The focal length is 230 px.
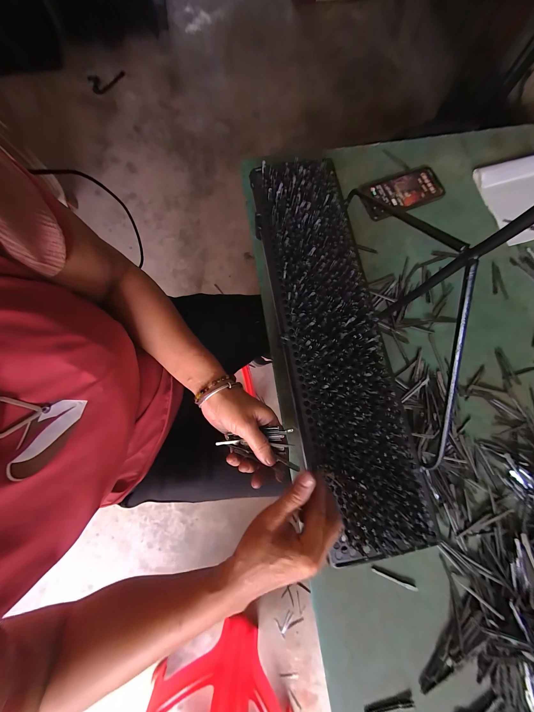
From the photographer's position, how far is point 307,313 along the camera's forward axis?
321 millimetres

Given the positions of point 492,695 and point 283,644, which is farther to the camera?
point 283,644

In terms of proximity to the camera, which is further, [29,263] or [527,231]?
[527,231]

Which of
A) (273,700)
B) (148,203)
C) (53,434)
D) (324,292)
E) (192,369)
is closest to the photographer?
(53,434)

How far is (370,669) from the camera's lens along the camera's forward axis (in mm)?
315

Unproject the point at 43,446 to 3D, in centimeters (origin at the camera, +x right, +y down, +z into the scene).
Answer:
(-18.2, 7.4, 18.4)

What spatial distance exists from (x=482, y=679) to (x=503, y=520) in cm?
20.4

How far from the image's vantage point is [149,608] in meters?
0.23

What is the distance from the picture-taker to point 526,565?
324mm

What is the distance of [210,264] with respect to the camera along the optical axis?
3.577ft

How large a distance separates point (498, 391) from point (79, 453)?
1.963ft

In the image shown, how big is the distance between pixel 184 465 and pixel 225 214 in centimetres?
120.8

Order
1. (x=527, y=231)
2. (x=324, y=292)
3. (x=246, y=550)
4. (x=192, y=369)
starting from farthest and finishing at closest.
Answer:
(x=527, y=231), (x=324, y=292), (x=192, y=369), (x=246, y=550)

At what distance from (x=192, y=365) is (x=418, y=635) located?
493 millimetres

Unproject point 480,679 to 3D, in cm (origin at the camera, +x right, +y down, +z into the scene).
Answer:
(29.1, 44.1, 30.8)

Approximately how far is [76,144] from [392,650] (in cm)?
216.3

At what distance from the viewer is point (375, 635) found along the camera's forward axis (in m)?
0.32

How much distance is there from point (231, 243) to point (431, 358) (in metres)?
1.01

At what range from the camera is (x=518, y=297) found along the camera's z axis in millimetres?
429

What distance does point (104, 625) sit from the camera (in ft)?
0.78

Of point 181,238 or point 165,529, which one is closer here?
point 165,529

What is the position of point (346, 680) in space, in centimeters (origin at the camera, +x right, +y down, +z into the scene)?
(10.8, 44.3, 30.8)

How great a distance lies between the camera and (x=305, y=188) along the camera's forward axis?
36.4 cm
